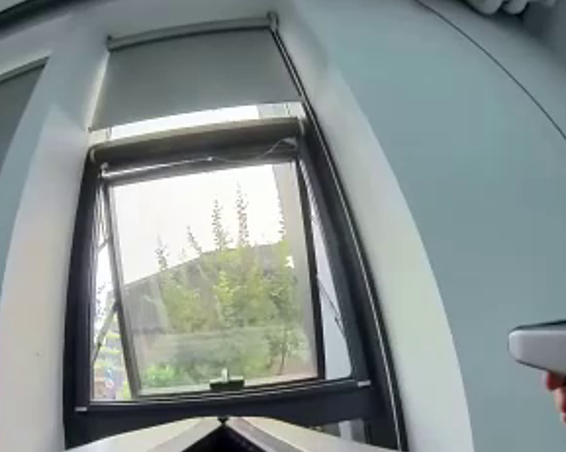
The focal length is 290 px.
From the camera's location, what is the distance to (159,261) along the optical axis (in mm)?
929

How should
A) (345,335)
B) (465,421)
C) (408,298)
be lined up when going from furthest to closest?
(345,335)
(408,298)
(465,421)

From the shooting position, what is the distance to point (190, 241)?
3.145 feet

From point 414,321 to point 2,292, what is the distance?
2.481 ft

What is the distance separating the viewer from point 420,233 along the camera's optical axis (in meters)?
0.514

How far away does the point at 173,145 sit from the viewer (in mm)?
896

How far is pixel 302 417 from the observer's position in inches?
22.39

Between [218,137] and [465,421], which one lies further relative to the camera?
[218,137]

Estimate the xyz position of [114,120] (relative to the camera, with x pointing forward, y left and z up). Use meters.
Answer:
(0.889, 0.550, 0.377)

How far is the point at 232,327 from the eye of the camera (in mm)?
933

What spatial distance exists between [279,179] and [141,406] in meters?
0.817

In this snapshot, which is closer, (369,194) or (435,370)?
(435,370)

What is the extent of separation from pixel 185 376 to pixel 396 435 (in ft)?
2.250

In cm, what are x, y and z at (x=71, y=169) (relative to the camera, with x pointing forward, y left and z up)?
(71.3, 58.8, 18.2)

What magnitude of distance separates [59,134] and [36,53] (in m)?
0.857

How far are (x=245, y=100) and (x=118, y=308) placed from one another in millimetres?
816

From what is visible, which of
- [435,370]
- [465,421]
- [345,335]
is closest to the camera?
[465,421]

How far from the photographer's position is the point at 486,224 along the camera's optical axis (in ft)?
1.814

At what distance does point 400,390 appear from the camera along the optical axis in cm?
56.7

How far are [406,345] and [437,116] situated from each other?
540mm

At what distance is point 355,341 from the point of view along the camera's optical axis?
2.155ft

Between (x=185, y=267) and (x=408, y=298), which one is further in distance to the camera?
(x=185, y=267)

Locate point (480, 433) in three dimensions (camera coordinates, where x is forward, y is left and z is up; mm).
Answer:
(354, -316, -296)
